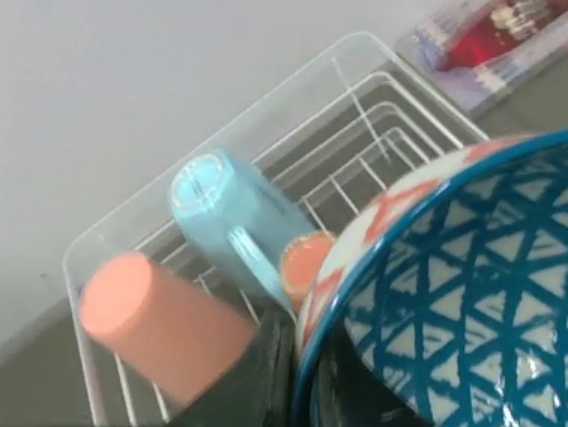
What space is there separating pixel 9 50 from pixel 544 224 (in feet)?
1.49

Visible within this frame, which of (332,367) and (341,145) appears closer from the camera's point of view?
(332,367)

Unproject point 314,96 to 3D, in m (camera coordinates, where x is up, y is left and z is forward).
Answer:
(0.120, -0.032, 0.615)

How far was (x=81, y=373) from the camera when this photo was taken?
1.853ft

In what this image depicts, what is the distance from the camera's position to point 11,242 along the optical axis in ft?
1.94

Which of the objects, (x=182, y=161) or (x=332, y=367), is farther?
(x=182, y=161)

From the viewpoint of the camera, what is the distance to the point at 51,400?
0.56 m

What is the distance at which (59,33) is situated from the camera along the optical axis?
0.49 meters

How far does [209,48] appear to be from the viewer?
54.4 centimetres

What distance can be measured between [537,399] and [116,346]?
0.28 meters

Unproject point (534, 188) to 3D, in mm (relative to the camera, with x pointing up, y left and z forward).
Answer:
(6, -65, 151)

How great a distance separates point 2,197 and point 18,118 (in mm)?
85

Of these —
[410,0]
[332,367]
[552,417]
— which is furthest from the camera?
[410,0]

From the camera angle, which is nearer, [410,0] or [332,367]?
[332,367]

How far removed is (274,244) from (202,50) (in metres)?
0.21

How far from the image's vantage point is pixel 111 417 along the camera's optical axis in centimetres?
51.7

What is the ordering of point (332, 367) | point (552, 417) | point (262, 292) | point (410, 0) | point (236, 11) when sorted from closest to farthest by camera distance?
point (332, 367) → point (552, 417) → point (262, 292) → point (236, 11) → point (410, 0)

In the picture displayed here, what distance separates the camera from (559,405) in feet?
0.56

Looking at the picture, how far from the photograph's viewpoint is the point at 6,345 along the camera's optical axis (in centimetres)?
64.3

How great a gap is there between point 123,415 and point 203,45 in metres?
0.34

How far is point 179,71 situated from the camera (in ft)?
1.79

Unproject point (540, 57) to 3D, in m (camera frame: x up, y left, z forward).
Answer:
(0.136, -0.225, 0.514)

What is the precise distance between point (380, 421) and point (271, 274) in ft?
1.12
